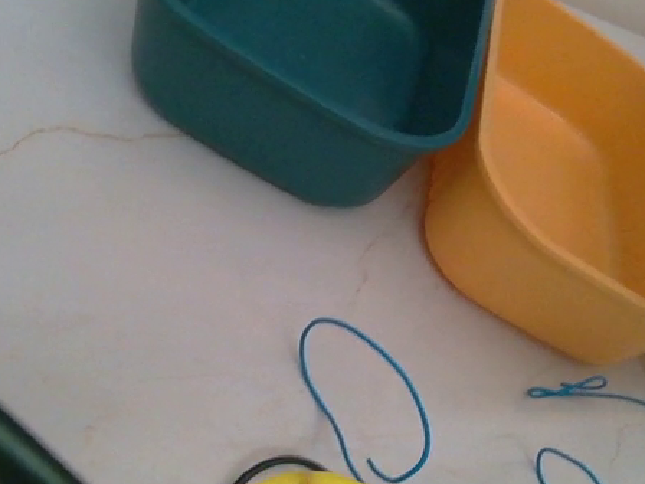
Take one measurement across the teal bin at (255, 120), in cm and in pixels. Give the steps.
Real size ≈ 16.6 cm
Edge pixels: (136, 77), (481, 77)
Size in pixels = 481 - 136 = 345 px
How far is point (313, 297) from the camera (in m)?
0.25
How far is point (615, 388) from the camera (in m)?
0.31
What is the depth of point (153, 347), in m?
0.21
